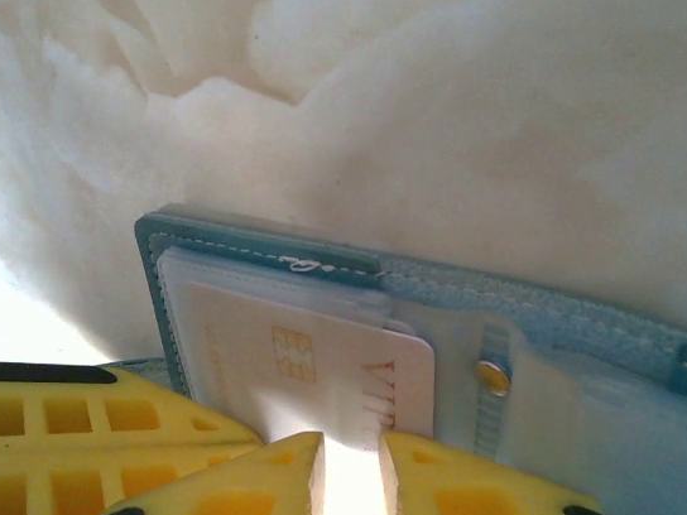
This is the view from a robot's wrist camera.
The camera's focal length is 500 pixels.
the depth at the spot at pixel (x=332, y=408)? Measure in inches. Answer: Approx. 3.7 inches
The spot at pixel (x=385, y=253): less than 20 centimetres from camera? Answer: Yes
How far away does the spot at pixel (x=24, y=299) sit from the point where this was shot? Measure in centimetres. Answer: Approx. 16.4 centimetres
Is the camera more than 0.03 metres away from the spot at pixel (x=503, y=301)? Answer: Yes
